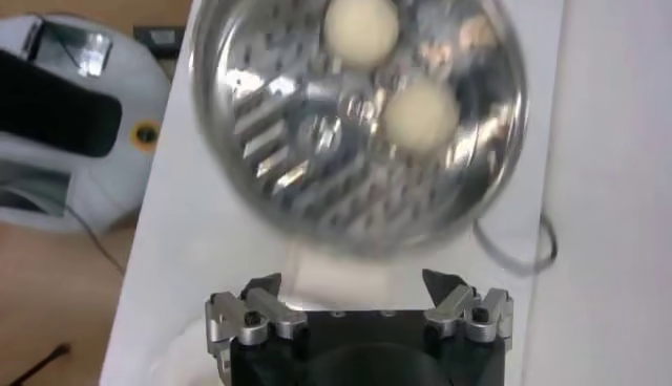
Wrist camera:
I'd like to know which is nearer the camera: the spot at (205, 77) or the steamer at (263, 126).
the spot at (205, 77)
which one closer to camera, the spot at (294, 122) or the spot at (269, 362)?
the spot at (269, 362)
Give the 3D distance separating the spot at (294, 122) and the spot at (539, 95). Round it. Don't use digits.
eighteen inches
Is it the spot at (631, 344) or the spot at (539, 95) that's closer to the camera?
the spot at (631, 344)
Please compare the spot at (484, 288) and the spot at (117, 286) and say which is nearer to the camera.
the spot at (484, 288)
